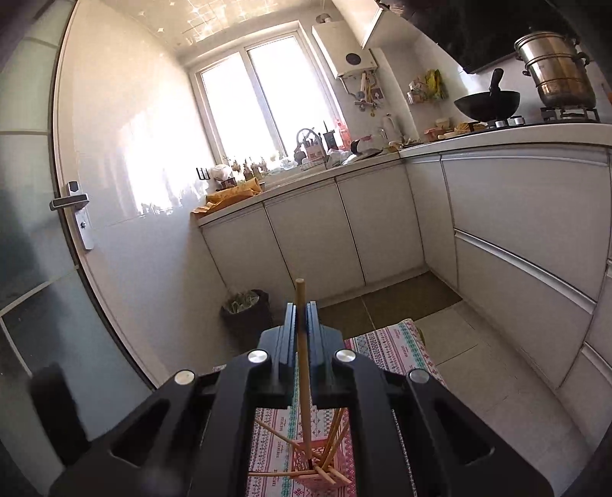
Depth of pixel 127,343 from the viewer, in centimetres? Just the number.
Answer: 42.4
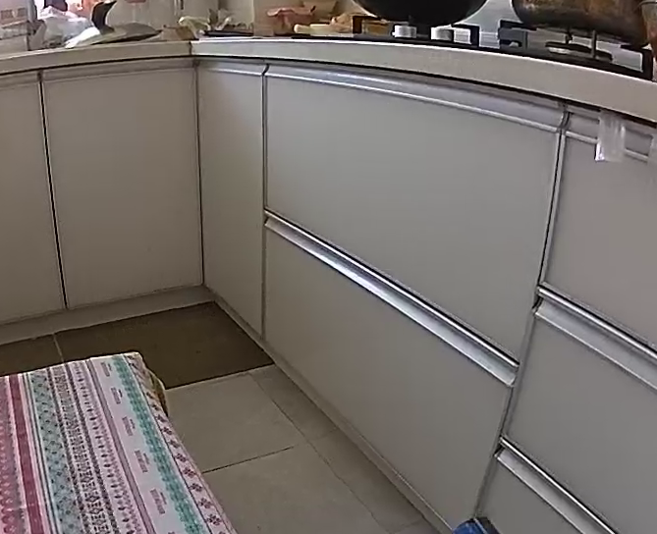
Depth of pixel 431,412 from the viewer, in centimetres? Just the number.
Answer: 91.3
